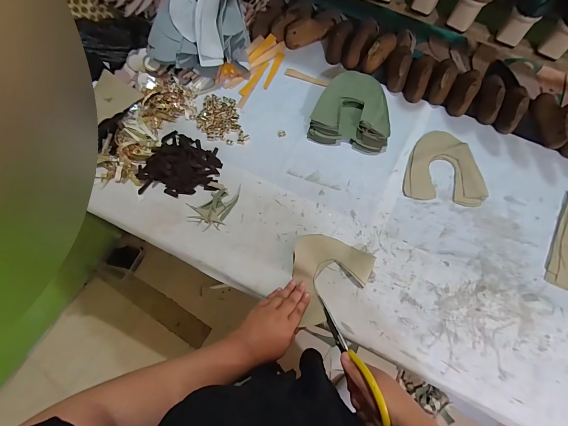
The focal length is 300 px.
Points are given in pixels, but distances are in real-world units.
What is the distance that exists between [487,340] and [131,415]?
565mm

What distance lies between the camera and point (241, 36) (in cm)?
67.1

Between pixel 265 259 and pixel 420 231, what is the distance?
12.45 inches

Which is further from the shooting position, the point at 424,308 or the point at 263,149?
the point at 263,149

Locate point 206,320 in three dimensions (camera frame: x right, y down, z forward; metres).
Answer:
(-0.336, 0.469, 1.284)

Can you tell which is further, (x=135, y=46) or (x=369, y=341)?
(x=135, y=46)

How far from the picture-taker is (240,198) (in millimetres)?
625

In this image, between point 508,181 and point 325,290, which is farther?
point 508,181

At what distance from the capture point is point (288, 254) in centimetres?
58.4

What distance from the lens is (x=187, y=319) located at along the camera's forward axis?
127.7cm

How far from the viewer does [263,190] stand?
2.068 feet

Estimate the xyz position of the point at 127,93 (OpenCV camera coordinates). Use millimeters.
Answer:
(-375, -287, 709)

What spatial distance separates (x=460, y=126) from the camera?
2.267 ft

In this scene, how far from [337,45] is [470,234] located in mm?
533

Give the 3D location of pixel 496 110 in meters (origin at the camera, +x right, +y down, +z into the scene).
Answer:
(0.462, -0.222, 0.642)

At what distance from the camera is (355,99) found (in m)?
0.668

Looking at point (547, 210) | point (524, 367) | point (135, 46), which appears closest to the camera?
point (524, 367)

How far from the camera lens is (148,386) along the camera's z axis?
349 millimetres

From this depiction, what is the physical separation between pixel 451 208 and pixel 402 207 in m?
0.105

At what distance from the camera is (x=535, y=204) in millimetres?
608

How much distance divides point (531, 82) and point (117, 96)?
114.7cm

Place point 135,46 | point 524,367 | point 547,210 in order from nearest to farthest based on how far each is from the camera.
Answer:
point 524,367, point 547,210, point 135,46

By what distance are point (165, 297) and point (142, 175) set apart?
85.1 cm
